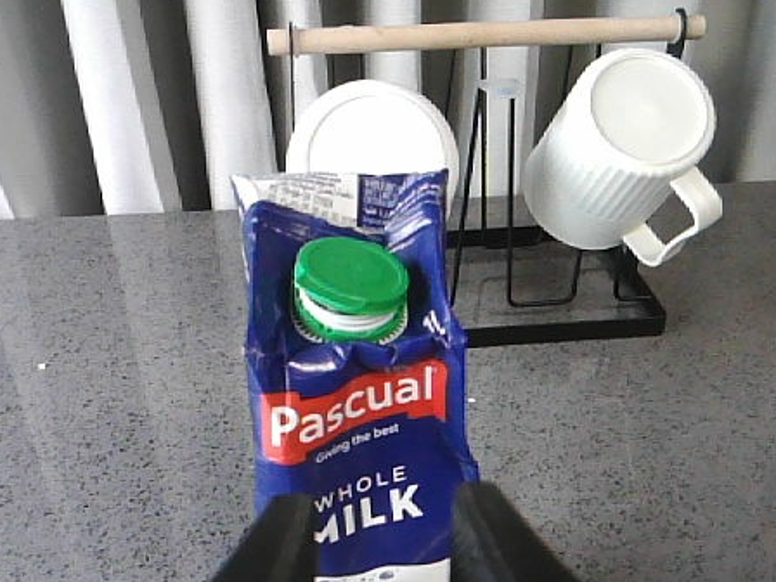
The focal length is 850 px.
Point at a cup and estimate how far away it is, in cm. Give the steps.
Pixel: (624, 141)
Edges: (585, 248), (695, 75)
Span in pixels = sqrt((695 - 585)^2 + (248 - 75)^2) = 205 px
Actual span ≈ 11.1 cm
Distance = focal length * actual span / span in pixels = 850 * 11.1 / 205 = 46.0 cm
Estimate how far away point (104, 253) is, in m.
0.610
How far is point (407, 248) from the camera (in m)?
0.236
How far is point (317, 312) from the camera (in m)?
0.215
